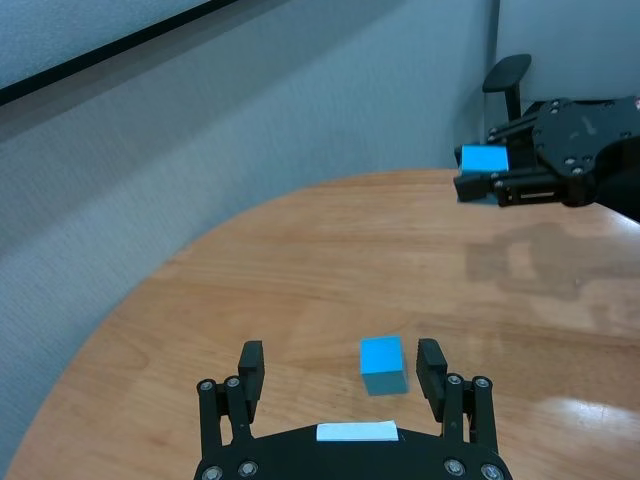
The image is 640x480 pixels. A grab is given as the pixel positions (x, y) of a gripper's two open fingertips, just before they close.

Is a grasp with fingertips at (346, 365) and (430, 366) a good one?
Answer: Yes

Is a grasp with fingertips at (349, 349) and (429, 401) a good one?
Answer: Yes

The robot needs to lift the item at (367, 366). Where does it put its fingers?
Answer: [[353, 373], [421, 368]]

